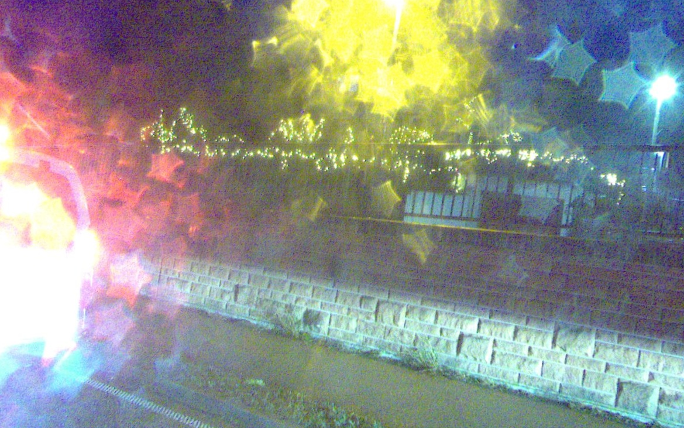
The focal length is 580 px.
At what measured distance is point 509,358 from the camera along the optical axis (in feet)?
21.1

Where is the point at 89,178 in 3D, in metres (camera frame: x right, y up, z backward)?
(-1.97, 0.26, -4.50)

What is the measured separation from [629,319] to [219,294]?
220 inches

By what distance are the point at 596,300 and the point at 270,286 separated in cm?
433

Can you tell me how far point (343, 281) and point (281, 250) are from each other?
1.13 metres

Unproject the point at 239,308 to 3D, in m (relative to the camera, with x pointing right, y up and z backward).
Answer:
(-1.54, -1.36, -8.55)

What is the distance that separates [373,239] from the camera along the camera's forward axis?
24.8 ft

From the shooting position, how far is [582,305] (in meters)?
6.15

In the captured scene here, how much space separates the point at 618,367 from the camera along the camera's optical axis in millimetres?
5875

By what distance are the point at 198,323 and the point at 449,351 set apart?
4.02 metres

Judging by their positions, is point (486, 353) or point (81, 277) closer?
point (81, 277)

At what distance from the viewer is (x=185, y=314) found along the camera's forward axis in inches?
353

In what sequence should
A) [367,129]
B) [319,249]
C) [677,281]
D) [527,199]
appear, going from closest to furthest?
[677,281] < [319,249] < [527,199] < [367,129]

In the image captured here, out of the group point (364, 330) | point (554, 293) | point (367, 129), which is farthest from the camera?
point (367, 129)

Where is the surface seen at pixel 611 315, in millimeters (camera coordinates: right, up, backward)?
(2806, -1016, -5999)

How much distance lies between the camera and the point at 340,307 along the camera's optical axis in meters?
7.67

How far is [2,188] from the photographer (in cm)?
394

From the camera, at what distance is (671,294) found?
574 cm

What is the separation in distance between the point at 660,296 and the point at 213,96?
1876cm

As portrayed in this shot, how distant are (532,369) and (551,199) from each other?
48.4 feet

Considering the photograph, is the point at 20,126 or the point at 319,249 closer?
the point at 20,126

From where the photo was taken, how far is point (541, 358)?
627 cm

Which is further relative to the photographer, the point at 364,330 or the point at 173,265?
the point at 173,265
